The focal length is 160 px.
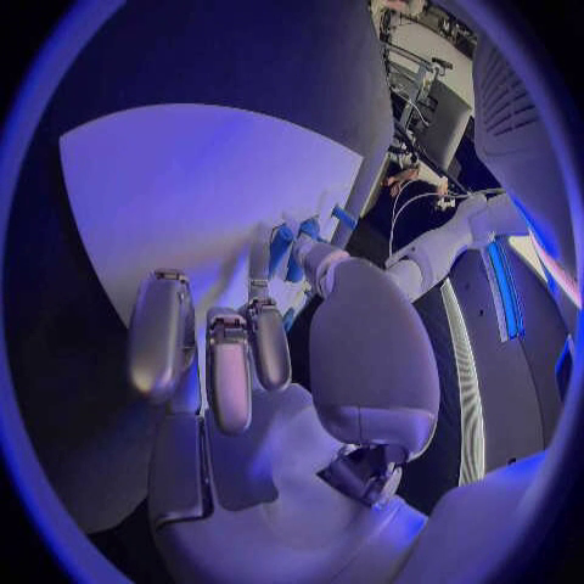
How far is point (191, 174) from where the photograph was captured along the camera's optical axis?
66 millimetres

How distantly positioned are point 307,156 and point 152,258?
144 mm

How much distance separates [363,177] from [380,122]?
0.407 feet

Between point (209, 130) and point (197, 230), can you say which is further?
point (197, 230)

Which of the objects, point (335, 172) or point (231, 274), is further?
point (335, 172)

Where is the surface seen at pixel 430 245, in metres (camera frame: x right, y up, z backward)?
(0.376, 0.098, -0.328)

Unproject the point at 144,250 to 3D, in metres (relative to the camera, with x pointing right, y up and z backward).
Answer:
(-0.071, 0.016, -0.062)

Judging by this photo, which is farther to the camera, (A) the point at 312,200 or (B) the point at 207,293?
(A) the point at 312,200

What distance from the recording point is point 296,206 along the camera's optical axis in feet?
0.551

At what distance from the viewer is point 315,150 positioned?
0.465 ft

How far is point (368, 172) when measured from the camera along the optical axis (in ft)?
1.258

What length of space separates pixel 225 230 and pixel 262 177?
4.1 cm

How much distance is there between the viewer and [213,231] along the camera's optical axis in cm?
9.7

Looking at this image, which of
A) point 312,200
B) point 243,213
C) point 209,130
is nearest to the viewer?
point 209,130

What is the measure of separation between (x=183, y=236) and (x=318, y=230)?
0.438 feet

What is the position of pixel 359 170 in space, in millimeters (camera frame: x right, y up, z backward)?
(160, 215, -307)

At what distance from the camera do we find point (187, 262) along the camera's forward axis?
0.298 ft

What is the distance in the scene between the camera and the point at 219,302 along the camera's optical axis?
13.8 centimetres

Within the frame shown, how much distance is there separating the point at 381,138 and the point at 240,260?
1.573 ft

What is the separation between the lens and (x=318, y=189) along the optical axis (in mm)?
190

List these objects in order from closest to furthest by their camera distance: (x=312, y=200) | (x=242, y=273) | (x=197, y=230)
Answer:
(x=197, y=230) < (x=242, y=273) < (x=312, y=200)

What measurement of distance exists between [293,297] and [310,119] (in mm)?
283

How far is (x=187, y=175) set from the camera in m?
0.065
